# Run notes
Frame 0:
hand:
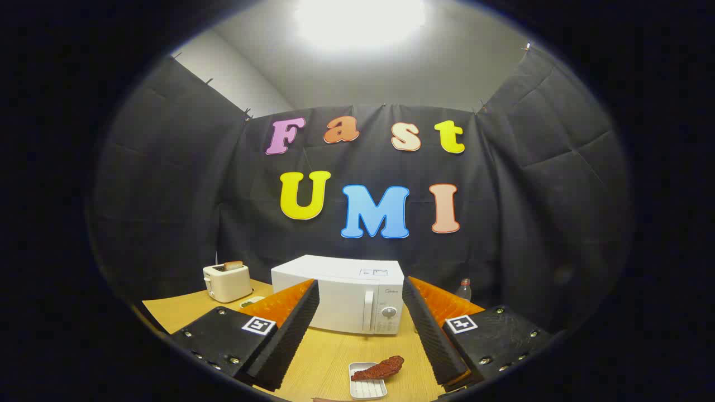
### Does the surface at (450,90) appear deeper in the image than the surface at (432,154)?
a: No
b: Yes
b

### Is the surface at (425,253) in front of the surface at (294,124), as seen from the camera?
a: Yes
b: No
a

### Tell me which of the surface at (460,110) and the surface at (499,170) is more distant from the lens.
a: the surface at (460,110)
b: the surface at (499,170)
a

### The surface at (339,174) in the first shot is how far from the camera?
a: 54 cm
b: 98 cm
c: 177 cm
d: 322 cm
b

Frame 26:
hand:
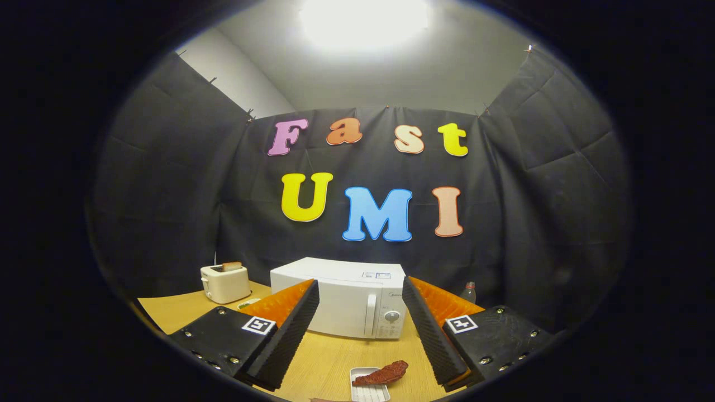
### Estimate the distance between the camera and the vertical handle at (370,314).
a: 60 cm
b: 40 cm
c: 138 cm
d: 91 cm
b

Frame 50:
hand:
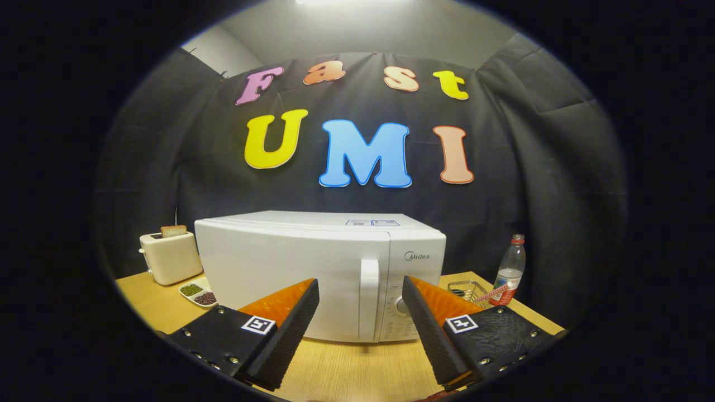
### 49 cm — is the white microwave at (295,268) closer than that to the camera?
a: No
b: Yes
b

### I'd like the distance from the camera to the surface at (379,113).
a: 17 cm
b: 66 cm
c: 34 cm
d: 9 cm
b

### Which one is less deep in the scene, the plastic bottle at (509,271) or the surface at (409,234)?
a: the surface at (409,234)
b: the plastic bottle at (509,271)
a

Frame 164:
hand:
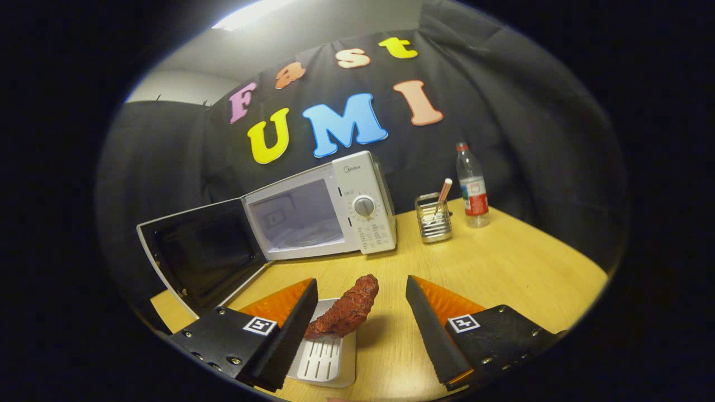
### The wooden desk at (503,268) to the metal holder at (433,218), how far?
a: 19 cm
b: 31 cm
a

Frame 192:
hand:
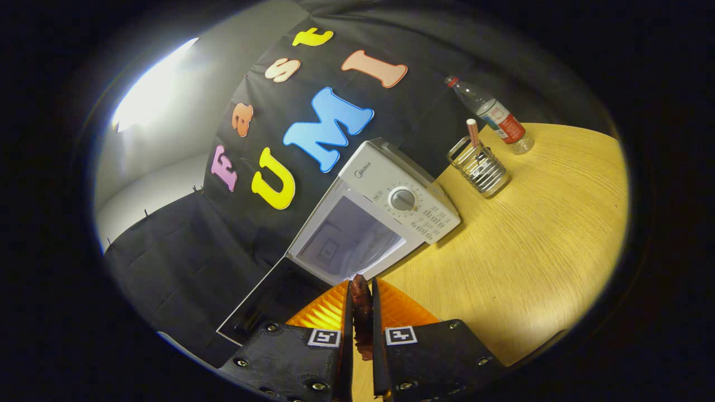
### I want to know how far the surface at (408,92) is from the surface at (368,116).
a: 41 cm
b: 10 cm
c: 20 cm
c

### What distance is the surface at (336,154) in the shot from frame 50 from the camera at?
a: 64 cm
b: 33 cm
a

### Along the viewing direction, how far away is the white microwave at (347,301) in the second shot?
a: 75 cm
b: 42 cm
b

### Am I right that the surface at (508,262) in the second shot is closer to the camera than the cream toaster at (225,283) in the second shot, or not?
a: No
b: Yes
a

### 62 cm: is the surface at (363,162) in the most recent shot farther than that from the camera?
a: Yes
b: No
b

